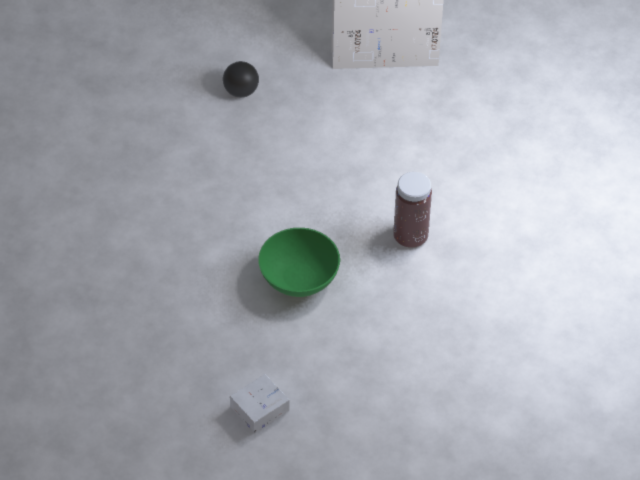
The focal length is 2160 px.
Prompt: The jar near (412, 209) and the ball near (240, 79): distance? Report lengths in centimetres.
Response: 46 cm

Prompt: What depth does the camera see the surface at (280, 254) at? Report lengths in centimetres.
Response: 371 cm

Prompt: What depth would a depth sensor at the camera report for the surface at (415, 240)? Report lengths in centimetres.
Response: 372 cm

Prompt: Please tell me the depth of the ball near (240, 79) as seen from the camera. Report lengths in centimetres.
Response: 391 cm

Prompt: In this picture, how far from the camera is the bowl near (299, 261)? Report lengths in centimetres.
Response: 372 cm

Prompt: Looking at this photo, what's the depth of the jar near (412, 209)? Report lengths in centimetres.
Response: 365 cm

Prompt: Work out how far the surface at (246, 387) is from the camera's viewpoint. Report lengths in centimetres.
Response: 352 cm

Prompt: Find the distance between the surface at (251, 66) and the camera. Report lengths in centimetres.
Response: 393 cm

